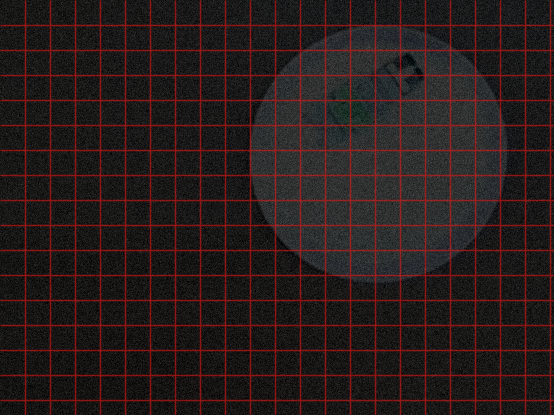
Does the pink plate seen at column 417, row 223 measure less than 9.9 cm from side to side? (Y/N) N
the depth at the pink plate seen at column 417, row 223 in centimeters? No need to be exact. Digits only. 61
